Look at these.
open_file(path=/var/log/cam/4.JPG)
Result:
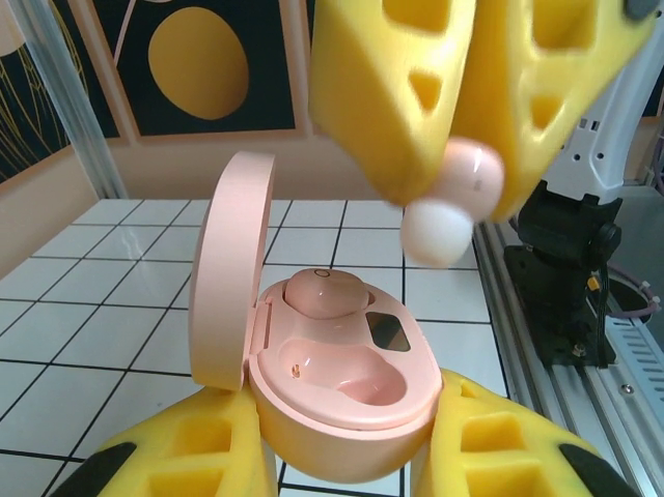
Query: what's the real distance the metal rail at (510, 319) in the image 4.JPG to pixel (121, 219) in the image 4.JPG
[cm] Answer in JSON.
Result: {"answer_cm": 66.0}
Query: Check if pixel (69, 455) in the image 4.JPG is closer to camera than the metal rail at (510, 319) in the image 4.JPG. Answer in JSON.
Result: {"answer": true}
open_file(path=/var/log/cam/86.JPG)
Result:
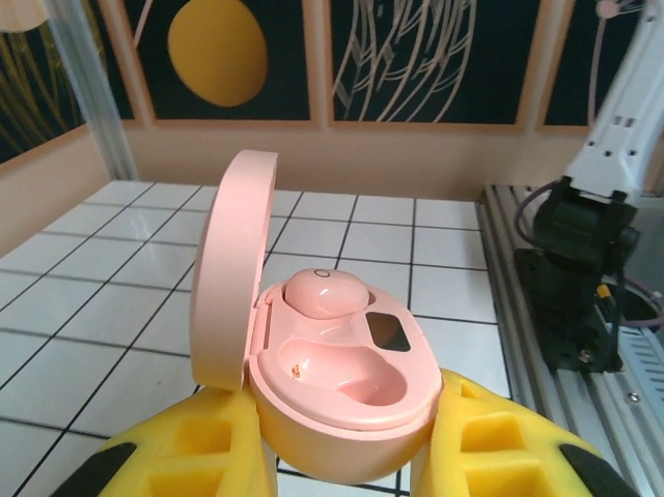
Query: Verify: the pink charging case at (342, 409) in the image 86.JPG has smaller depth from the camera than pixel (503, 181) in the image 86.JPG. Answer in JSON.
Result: {"answer": true}
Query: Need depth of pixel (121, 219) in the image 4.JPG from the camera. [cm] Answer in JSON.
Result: {"answer_cm": 74.2}
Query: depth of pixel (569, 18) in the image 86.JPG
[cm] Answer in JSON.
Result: {"answer_cm": 58.1}
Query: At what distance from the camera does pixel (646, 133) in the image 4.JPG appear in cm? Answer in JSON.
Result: {"answer_cm": 65.3}
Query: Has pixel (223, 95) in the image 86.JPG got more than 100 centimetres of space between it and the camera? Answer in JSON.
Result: {"answer": false}
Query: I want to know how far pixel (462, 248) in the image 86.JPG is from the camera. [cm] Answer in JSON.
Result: {"answer_cm": 58.5}
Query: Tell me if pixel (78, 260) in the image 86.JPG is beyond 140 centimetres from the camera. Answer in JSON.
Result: {"answer": false}
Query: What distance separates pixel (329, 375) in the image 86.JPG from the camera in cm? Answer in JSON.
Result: {"answer_cm": 8.4}
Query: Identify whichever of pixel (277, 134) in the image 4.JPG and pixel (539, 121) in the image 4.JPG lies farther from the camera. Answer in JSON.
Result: {"answer": "pixel (277, 134) in the image 4.JPG"}
